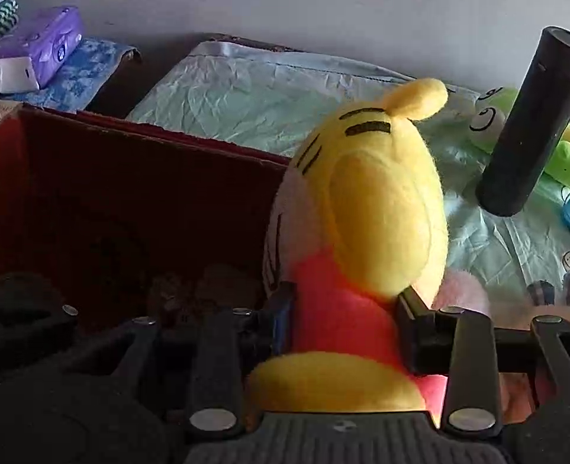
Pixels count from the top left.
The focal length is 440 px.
red-orange shirt pixel = (340,319)
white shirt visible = No
pale-green bed sheet (x, y) = (240,94)
viewer distance to the box located at (68,177) = 31.9 cm
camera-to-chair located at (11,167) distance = Not in this picture
